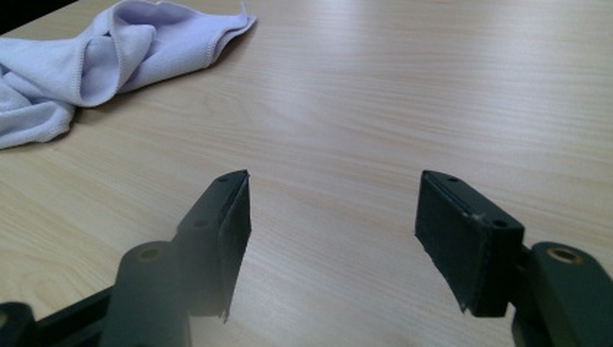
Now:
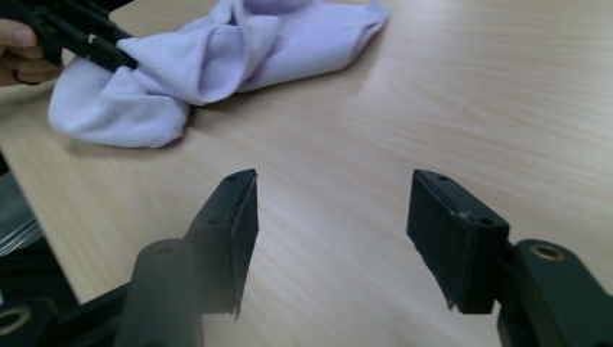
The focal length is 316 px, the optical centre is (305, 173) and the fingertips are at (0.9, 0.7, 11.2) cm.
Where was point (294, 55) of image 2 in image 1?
[164, 57]
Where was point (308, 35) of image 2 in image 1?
[178, 39]
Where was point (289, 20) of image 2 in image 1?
[165, 27]
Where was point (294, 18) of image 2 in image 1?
[169, 25]
